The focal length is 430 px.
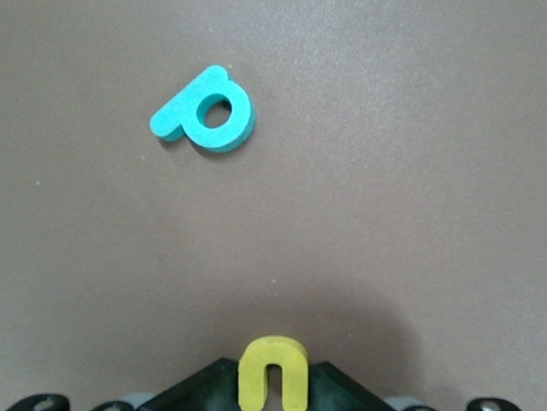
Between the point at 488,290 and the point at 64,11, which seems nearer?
the point at 488,290

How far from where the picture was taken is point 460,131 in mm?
140

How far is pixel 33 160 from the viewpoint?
15.7 centimetres

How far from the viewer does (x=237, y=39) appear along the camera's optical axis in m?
0.150

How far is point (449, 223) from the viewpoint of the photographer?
139 millimetres

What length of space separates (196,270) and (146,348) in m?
0.032

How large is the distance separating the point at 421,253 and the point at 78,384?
0.419 feet

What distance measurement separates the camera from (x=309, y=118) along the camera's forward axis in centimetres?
14.6

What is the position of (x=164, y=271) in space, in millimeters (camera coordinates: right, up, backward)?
(-38, -23, -150)

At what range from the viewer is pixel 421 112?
0.466 feet

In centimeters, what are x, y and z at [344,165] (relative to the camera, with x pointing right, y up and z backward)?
(2.4, 1.4, -14.4)

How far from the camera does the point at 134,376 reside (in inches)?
5.91

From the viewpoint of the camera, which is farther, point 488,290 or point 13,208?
point 13,208

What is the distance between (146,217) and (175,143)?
0.090ft

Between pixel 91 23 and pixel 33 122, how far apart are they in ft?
0.134

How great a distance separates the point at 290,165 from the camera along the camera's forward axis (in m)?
0.147

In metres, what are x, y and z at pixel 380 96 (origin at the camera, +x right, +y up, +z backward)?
(0.037, 0.037, -0.144)

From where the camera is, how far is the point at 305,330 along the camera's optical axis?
0.144 meters

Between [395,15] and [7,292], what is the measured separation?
167 millimetres
